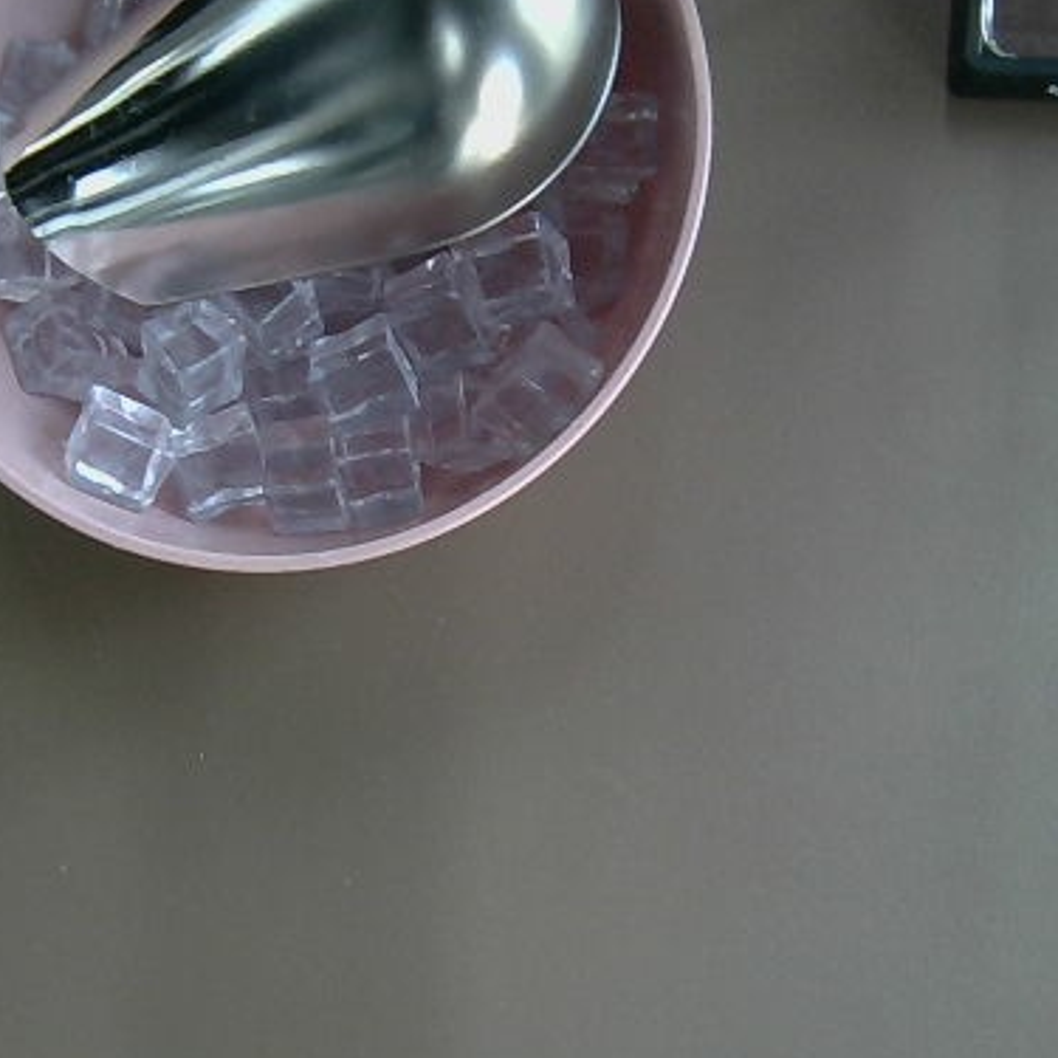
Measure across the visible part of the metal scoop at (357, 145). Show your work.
True size ≈ 14.4 cm
Opposite edges: (18, 145), (579, 145)
Size in the image = 579 - 18 = 561 px
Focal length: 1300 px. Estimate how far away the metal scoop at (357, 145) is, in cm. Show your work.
Distance from the camera = focal length · true size / size in the image = 1300 · 14.4 / 561 = 33.4 cm
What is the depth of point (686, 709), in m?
0.389
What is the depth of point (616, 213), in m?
0.338
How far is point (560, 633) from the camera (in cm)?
39.3
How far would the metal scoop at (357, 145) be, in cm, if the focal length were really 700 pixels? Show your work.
Distance from the camera = focal length · true size / size in the image = 700 · 14.4 / 561 = 18.0 cm
